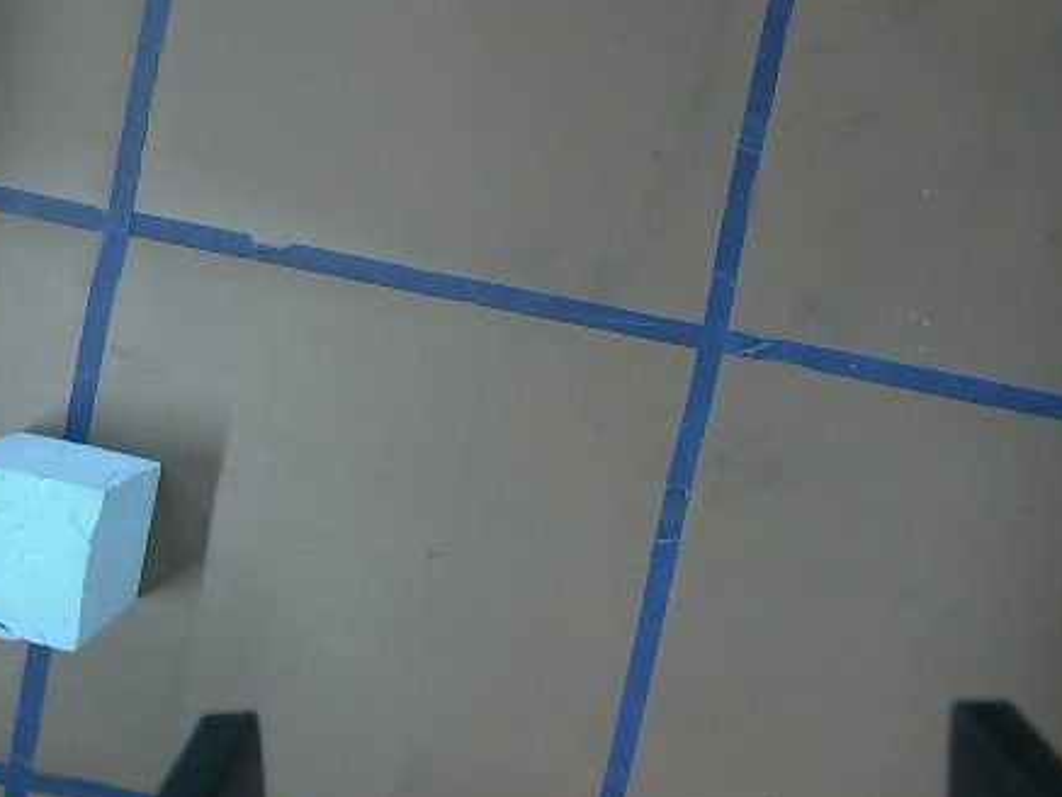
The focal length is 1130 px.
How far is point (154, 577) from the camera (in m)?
0.469
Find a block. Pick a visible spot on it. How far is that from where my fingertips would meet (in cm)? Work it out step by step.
Where the fingertips would meet: pixel (598, 732), depth ~ 16.0 cm
Block: pixel (42, 526), depth ~ 40.8 cm
Forward = object depth - fingertip depth = 40.8 - 16.0 = 24.8 cm
Right of the fingertips ~ -18.2 cm
Down from the fingertips ~ 1.5 cm
Distance = sqrt(forward**2 + right**2 + down**2) = sqrt(24.8**2 + (-18.2)**2 + 1.5**2) = 30.8 cm
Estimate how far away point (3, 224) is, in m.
0.461
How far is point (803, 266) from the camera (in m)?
0.450
